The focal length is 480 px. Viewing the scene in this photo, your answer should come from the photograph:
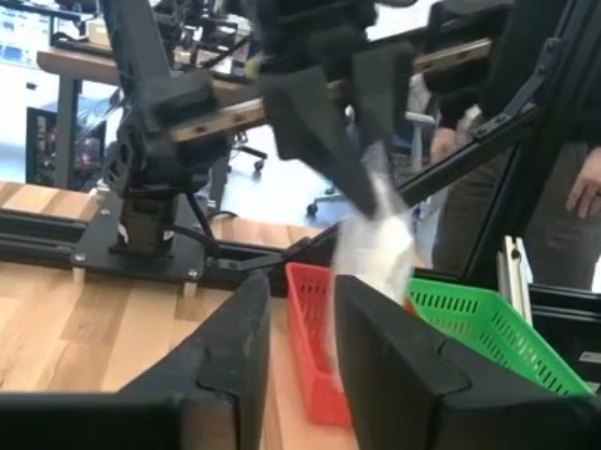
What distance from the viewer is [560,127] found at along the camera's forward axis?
1.525 ft

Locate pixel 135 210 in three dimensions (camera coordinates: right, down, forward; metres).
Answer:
(-0.159, -0.014, 0.446)

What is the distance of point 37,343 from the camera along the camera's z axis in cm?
36.1

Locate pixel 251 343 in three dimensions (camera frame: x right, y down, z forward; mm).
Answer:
(-7, 18, 72)

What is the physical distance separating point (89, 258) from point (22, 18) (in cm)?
392.0

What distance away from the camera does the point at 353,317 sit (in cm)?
8.9

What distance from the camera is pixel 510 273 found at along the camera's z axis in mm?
499

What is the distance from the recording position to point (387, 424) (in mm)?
75

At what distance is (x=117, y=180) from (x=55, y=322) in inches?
5.32

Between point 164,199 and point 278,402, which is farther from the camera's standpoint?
point 164,199

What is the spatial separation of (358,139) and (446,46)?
0.253 feet

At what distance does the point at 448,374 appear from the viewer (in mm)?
65

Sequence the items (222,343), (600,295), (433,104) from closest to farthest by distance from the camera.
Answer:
(222,343) < (433,104) < (600,295)

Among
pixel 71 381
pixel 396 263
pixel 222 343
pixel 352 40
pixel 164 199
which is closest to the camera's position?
pixel 222 343

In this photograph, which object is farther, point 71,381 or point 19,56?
point 19,56

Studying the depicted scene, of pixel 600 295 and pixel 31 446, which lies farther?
pixel 600 295

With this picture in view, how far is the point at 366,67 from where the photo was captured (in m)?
0.222

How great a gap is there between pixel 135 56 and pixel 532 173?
0.398 m

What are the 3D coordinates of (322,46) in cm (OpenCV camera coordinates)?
(1.1, -8.9, 23.6)

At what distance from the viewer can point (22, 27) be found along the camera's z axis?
347.2cm

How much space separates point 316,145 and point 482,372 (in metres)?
0.164

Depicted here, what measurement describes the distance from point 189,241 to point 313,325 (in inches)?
6.33

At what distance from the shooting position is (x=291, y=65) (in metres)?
0.236
